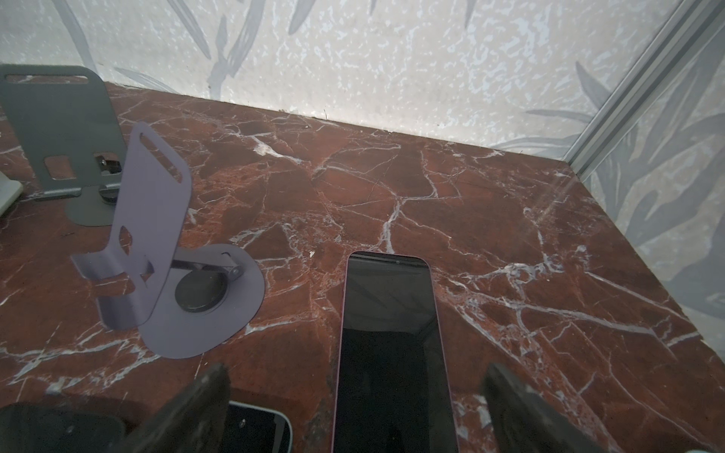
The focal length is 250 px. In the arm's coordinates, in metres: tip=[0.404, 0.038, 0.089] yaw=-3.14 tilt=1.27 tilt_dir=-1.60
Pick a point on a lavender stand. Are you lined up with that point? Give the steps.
Lavender stand: pixel (153, 234)
Where the gripper would land, going straight down: (342, 421)
Offset right in the image ≈ -0.100 m
Offset up in the image ≈ 0.053 m
Image right, in the arm's axes = (cos(yaw), sin(yaw)) = (cos(-3.14), sin(-3.14)) = (-1.000, -0.002)
Image up, in the arm's axes = (-sin(yaw), cos(yaw)) = (0.002, -1.000)
Move = offset right × image right + offset up × image up = -0.100 × (-1.000, -0.002) + 0.053 × (0.002, -1.000) = (0.100, -0.053) m
New position = tip + move = (0.404, 0.038) + (0.100, -0.053) = (0.504, -0.015) m
Length of the move = √(0.100² + (-0.053)²) = 0.113 m
Lined up (within 0.02 m)? 0.113 ≥ 0.02, so no
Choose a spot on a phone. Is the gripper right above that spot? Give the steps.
Phone: pixel (388, 314)
Where the gripper would land, going straight down: (342, 421)
Offset right in the image ≈ 0.031 m
Offset up in the image ≈ 0.061 m
Image right, in the arm's axes = (cos(yaw), sin(yaw)) = (cos(-3.14), sin(-3.14)) = (-1.000, -0.002)
Image up, in the arm's axes = (-sin(yaw), cos(yaw)) = (0.002, -1.000)
Move = offset right × image right + offset up × image up = 0.031 × (-1.000, -0.002) + 0.061 × (0.002, -1.000) = (-0.031, -0.061) m
New position = tip + move = (0.404, 0.038) + (-0.031, -0.061) = (0.373, -0.023) m
Length of the move = √((-0.031)² + (-0.061)²) = 0.068 m
Lined up (within 0.02 m)? 0.068 ≥ 0.02, so no
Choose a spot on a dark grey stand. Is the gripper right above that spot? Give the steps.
Dark grey stand: pixel (58, 129)
Where the gripper would land, going straight down: (342, 421)
Offset right in the image ≈ -0.211 m
Offset up in the image ≈ 0.137 m
Image right, in the arm's axes = (cos(yaw), sin(yaw)) = (cos(-3.14), sin(-3.14)) = (-1.000, -0.002)
Image up, in the arm's axes = (-sin(yaw), cos(yaw)) = (0.002, -1.000)
Move = offset right × image right + offset up × image up = -0.211 × (-1.000, -0.002) + 0.137 × (0.002, -1.000) = (0.211, -0.137) m
New position = tip + move = (0.404, 0.038) + (0.211, -0.137) = (0.615, -0.099) m
Length of the move = √(0.211² + (-0.137)²) = 0.252 m
Lined up (within 0.02 m)? 0.252 ≥ 0.02, so no
